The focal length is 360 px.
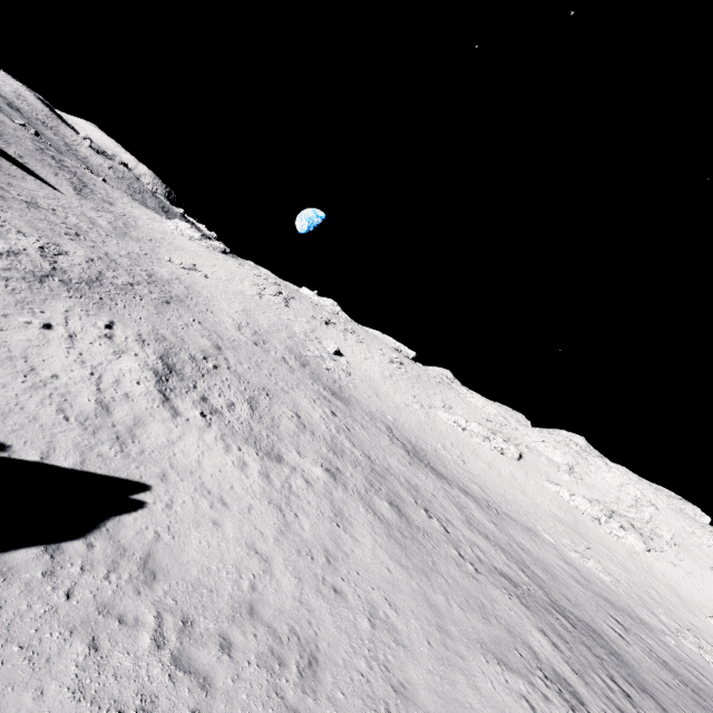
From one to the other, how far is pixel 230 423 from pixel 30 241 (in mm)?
18142

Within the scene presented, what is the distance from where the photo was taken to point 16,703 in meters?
5.03

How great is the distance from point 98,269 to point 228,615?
86.8ft

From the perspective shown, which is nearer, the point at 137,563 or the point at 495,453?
the point at 137,563

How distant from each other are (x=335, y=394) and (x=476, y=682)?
27.0 m

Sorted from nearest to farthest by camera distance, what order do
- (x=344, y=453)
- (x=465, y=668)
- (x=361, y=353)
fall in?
1. (x=465, y=668)
2. (x=344, y=453)
3. (x=361, y=353)

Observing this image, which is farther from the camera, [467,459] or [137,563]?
[467,459]

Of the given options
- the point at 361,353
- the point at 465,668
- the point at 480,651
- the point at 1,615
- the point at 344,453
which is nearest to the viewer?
the point at 1,615

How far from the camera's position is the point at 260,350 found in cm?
3344

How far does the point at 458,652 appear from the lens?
10.9m

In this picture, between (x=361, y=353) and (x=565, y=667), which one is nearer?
(x=565, y=667)

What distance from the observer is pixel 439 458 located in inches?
1511

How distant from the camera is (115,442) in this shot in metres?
12.0

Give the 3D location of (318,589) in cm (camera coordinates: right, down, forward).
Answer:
(-113, 687, 1049)

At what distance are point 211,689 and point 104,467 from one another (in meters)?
7.06

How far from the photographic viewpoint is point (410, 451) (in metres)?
33.8

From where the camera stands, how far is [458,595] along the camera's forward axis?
14.1 m

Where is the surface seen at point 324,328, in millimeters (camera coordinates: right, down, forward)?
(-4859, -4348, 54562)

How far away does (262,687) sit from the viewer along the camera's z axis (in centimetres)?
697

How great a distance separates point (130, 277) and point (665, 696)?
40.9 meters

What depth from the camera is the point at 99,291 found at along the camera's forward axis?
73.1ft

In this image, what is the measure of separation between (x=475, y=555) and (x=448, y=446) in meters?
25.2

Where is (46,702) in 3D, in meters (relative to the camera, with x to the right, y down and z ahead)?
(-4.52, 5.04, 5.20)
